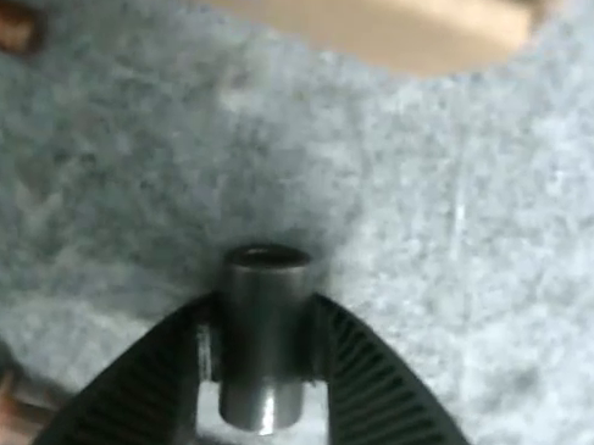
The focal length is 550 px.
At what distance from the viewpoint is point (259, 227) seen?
0.122 metres

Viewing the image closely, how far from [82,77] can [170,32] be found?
0.020 m

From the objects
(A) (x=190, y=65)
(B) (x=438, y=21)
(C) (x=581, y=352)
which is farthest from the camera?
(C) (x=581, y=352)

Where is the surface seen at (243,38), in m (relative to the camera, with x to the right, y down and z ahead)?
(-0.011, -0.038, 0.112)

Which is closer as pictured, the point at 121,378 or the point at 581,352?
the point at 121,378

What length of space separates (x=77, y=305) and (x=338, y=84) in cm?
7.5

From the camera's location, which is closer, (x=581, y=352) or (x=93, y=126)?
(x=93, y=126)

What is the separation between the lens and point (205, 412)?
0.137m

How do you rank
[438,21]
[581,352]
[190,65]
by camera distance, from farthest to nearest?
[581,352], [190,65], [438,21]

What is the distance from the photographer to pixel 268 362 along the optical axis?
104 mm

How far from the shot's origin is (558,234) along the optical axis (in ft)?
0.416

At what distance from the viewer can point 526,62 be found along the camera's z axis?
11.7 centimetres

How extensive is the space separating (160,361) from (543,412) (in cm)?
9.8

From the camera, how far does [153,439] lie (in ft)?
0.277

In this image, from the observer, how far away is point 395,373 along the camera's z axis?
0.096 m

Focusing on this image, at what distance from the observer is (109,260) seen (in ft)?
0.398

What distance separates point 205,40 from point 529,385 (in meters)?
0.111

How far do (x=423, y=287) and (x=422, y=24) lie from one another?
2.59 inches

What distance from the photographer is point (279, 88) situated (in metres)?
0.115

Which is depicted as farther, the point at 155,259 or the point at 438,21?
the point at 155,259

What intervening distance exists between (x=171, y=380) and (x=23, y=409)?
4.9 centimetres

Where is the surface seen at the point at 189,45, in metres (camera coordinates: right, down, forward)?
(-0.022, -0.036, 0.111)

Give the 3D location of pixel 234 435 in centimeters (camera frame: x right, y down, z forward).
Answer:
(-1.5, 5.3, 13.8)
